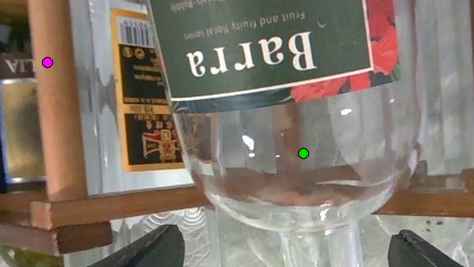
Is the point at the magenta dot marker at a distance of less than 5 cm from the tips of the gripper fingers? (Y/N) N.
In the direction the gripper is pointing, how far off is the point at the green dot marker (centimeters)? 1.5 cm.
